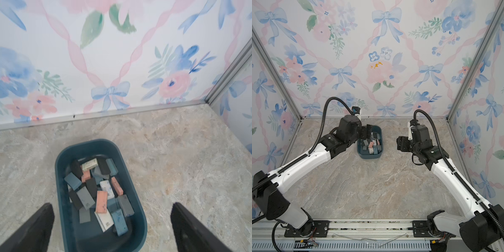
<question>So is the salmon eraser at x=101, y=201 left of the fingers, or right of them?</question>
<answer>left</answer>
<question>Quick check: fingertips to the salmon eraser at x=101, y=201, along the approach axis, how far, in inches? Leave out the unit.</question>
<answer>6.3</answer>
